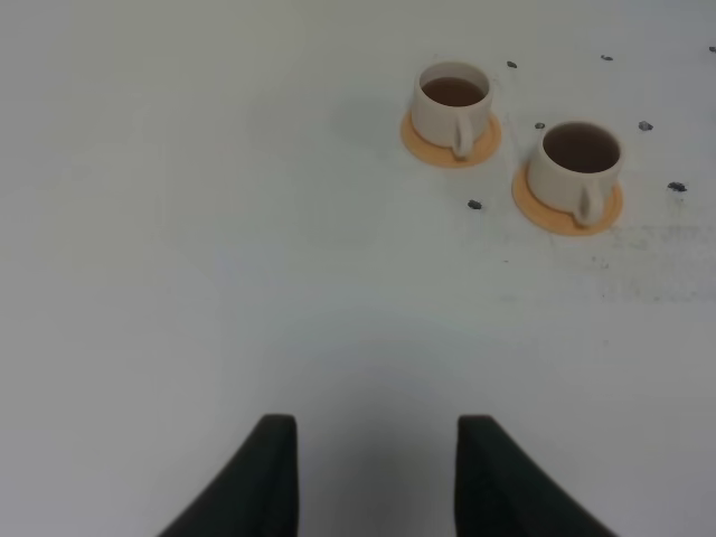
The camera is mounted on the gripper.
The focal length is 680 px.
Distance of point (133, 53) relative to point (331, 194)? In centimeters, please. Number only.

24.8

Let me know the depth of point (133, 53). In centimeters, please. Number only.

60.9

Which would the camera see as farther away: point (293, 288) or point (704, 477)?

point (293, 288)

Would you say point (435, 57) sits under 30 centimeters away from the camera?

No.

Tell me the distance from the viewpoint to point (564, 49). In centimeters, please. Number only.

60.3

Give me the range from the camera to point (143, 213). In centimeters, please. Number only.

49.4

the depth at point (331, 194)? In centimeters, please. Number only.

50.3

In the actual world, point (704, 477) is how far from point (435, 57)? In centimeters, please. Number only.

39.4

